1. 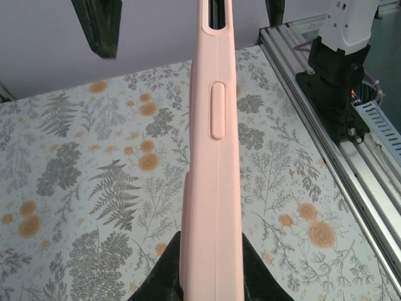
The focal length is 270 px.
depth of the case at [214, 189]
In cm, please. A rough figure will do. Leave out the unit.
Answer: 6
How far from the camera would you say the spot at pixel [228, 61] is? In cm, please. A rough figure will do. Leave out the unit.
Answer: 8
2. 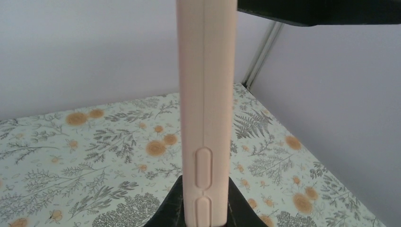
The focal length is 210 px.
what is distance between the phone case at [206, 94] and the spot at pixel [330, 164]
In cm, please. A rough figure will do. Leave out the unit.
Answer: 64
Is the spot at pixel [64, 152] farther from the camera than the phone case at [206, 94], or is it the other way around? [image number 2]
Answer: spot at pixel [64, 152]
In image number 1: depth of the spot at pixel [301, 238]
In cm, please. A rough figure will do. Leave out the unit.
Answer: 41
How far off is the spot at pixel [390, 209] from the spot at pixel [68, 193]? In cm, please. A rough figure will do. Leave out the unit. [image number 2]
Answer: 67
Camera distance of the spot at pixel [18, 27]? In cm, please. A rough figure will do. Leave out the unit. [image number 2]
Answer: 32
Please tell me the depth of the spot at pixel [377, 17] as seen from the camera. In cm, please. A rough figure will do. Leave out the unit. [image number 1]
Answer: 71
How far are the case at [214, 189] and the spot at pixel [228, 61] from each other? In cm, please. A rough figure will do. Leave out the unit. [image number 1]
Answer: 4
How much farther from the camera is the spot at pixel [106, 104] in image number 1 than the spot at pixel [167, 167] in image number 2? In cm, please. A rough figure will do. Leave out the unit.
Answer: 24
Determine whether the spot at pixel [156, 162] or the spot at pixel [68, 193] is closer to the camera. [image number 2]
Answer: spot at pixel [68, 193]
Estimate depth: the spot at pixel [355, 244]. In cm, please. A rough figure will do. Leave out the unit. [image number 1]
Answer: 40
